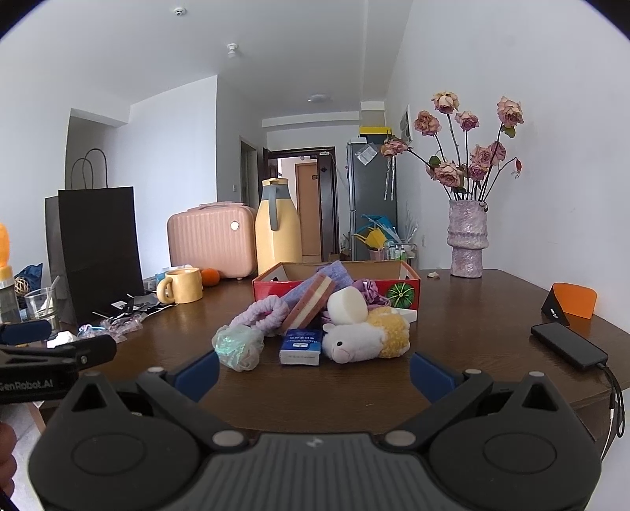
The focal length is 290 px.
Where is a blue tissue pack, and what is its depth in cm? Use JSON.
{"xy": [300, 348], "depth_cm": 37.7}
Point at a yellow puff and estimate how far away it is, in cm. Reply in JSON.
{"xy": [384, 318], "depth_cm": 38.8}
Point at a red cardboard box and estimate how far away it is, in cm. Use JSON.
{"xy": [390, 282], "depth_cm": 53.5}
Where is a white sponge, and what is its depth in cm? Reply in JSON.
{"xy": [346, 304], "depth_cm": 41.7}
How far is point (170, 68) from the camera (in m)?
2.244
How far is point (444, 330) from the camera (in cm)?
46.2
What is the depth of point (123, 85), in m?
2.263
